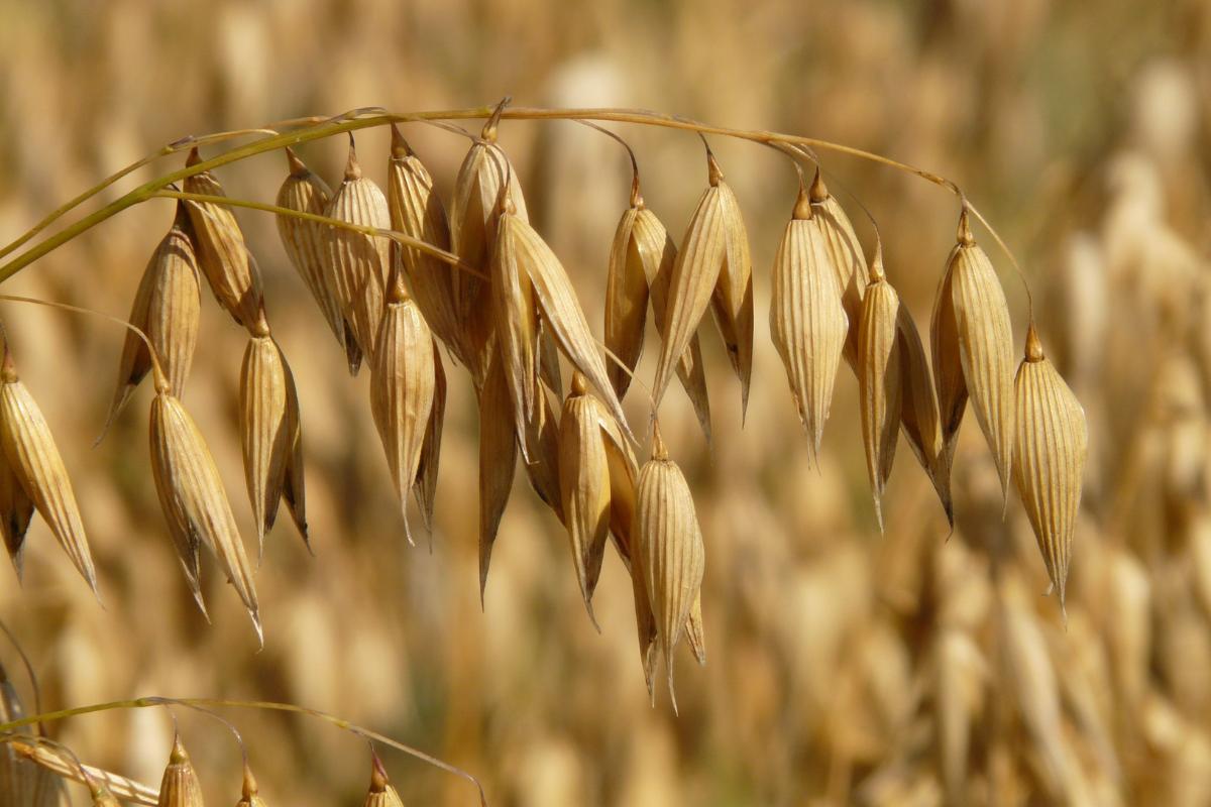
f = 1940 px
depth reading for the golden oat husk near x=1050, y=456:
16.2 centimetres.
camera depth of point x=1007, y=383:
16.1 centimetres.
point x=892, y=392 to the golden oat husk near x=1050, y=456 straight line:
1.4 centimetres.
